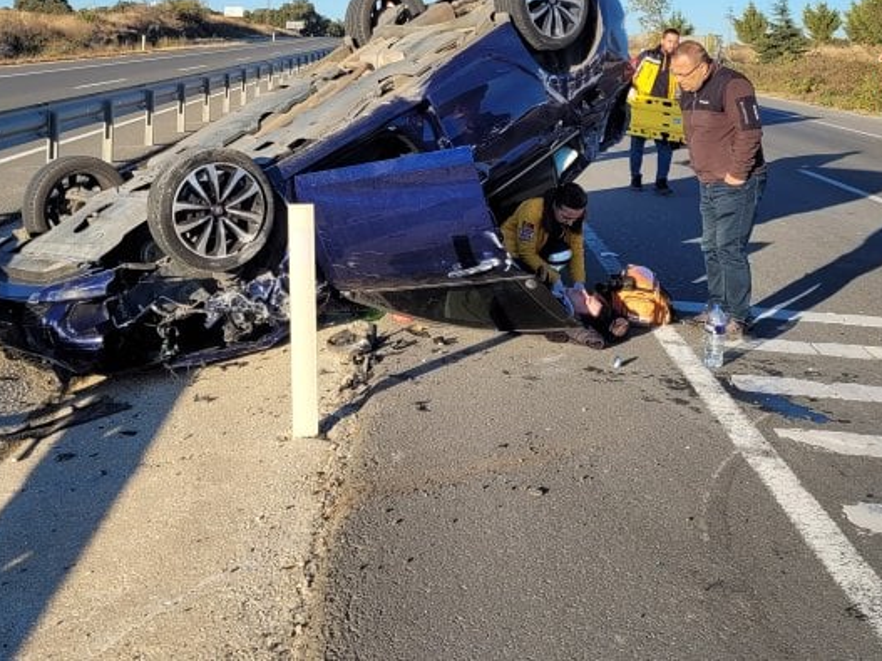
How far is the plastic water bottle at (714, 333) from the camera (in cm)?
614.8
